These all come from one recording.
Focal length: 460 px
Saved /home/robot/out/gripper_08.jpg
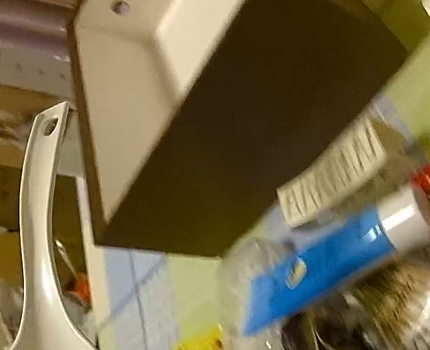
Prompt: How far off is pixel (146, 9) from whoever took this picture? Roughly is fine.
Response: Roughly 556 mm

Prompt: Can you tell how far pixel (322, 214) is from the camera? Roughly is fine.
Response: Roughly 262 mm

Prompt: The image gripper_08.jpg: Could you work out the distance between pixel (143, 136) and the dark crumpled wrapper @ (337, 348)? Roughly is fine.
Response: Roughly 338 mm

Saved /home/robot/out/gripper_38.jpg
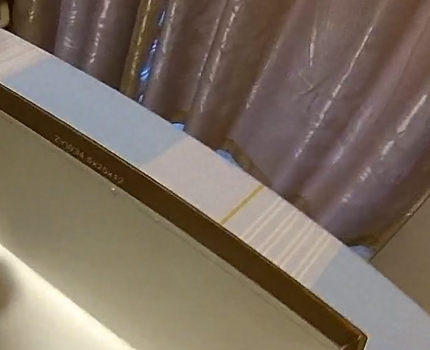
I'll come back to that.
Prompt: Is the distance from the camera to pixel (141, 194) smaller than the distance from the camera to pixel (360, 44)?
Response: Yes

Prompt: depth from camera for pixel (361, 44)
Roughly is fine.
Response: Roughly 1101 mm

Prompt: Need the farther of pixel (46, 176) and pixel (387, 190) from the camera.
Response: Pixel (387, 190)

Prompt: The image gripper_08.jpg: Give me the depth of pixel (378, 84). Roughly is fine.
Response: Roughly 280 mm

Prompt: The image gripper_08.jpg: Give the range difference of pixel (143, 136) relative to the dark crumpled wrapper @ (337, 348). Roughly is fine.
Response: Roughly 277 mm

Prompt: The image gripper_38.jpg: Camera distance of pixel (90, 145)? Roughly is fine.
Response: Roughly 170 mm

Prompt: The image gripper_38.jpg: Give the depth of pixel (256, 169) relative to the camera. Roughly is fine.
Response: Roughly 1468 mm

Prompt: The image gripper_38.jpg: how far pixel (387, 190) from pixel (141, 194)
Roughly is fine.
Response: Roughly 1189 mm

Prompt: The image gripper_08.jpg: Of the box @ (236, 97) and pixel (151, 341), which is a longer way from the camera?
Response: Pixel (151, 341)

